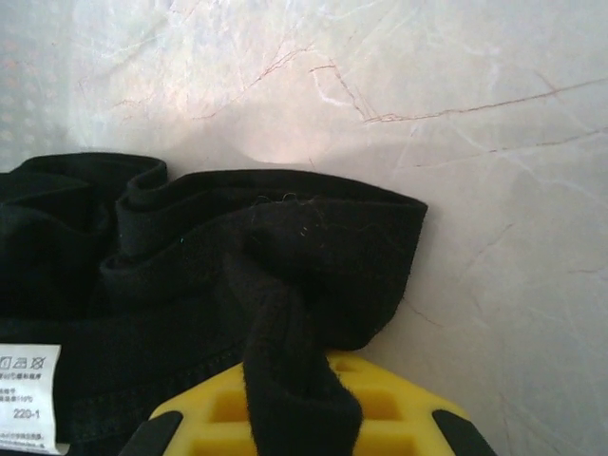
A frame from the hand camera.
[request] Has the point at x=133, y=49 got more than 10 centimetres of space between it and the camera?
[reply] yes
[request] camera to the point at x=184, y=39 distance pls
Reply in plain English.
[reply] Measured from the camera, the point at x=184, y=39 is 12.8 centimetres away.
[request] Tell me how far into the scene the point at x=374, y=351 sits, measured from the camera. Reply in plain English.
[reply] The range from the camera to the point at x=374, y=351 is 9.2 centimetres.
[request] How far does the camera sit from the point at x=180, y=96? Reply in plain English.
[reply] The estimated depth of the point at x=180, y=96 from the camera is 12.9 centimetres.
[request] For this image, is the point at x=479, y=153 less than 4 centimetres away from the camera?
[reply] no
